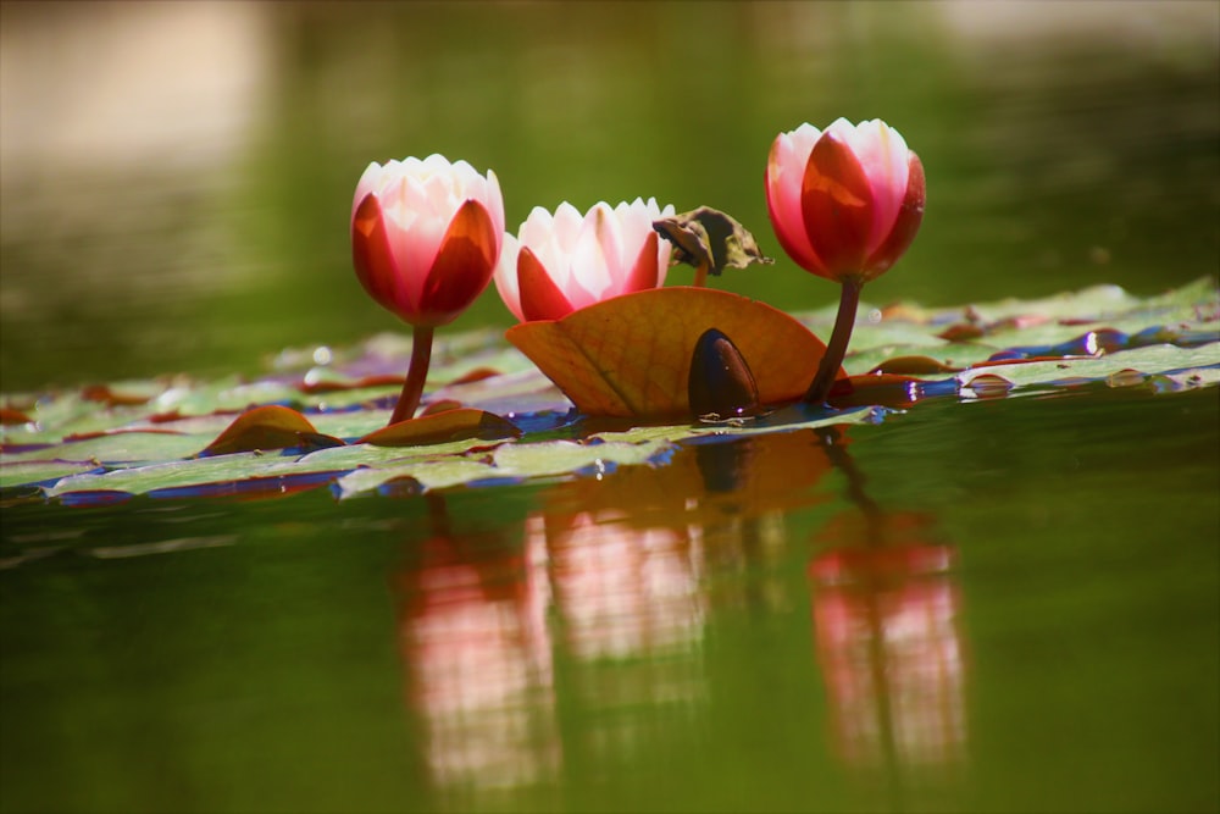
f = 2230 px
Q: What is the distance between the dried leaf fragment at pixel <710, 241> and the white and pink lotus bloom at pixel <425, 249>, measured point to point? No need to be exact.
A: about 5 inches
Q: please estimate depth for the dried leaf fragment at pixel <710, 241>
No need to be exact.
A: about 35 inches
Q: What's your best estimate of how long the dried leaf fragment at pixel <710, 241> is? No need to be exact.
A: about 2 inches
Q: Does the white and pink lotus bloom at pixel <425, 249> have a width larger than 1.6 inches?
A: yes
